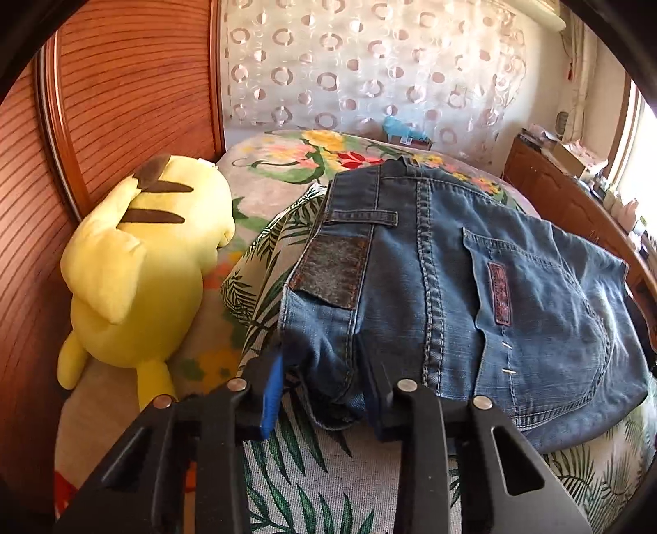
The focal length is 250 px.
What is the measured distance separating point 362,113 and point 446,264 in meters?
1.747

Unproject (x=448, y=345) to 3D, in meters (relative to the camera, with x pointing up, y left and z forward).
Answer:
(-0.036, -0.066, 0.117)

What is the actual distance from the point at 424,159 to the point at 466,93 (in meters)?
0.950

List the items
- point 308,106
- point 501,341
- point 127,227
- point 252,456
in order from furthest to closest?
point 308,106 > point 127,227 > point 501,341 > point 252,456

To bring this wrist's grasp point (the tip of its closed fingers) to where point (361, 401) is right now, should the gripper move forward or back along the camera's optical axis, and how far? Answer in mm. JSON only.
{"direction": "back", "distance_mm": 28}

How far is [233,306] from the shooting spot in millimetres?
368

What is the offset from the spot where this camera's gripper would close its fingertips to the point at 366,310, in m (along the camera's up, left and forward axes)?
(0.017, -0.024, 0.001)

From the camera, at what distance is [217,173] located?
1.277 feet

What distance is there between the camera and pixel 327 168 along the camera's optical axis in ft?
2.630

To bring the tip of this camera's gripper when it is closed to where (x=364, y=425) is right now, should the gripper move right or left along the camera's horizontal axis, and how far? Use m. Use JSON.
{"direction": "right", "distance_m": 0.021}

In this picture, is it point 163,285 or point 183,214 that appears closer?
point 163,285

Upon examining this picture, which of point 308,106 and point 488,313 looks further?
point 308,106

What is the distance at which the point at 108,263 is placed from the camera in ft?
0.651

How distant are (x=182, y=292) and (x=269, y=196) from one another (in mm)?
359

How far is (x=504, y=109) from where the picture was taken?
1194 millimetres

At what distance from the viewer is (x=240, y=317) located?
367mm

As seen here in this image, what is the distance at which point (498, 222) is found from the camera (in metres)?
0.181

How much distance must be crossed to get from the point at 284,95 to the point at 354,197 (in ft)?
5.641

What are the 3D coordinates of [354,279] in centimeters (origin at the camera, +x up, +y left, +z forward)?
(-0.2, -1.9, 14.5)

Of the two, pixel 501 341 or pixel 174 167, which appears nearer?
pixel 501 341

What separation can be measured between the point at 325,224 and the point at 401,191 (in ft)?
0.228

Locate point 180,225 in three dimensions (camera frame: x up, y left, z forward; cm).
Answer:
(7.2, 20.1, 31.7)

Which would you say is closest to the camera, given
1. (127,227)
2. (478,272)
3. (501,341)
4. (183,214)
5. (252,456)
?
(252,456)

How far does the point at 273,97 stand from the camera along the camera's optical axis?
1.424m

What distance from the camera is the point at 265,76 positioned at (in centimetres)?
130.0

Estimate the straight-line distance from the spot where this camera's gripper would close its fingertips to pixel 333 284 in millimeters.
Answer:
32

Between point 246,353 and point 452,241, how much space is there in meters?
0.155
